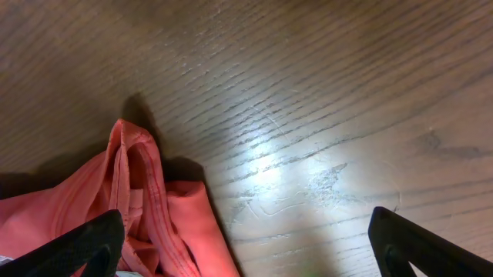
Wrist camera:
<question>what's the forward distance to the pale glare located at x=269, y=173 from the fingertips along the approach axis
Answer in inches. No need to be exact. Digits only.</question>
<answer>3</answer>
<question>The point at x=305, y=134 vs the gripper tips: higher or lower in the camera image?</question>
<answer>higher</answer>
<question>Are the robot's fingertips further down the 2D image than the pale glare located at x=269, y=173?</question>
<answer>yes</answer>
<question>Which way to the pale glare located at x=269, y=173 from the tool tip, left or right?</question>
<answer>right</answer>
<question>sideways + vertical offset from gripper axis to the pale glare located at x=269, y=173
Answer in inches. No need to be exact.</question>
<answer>1 to the right, 1 down</answer>
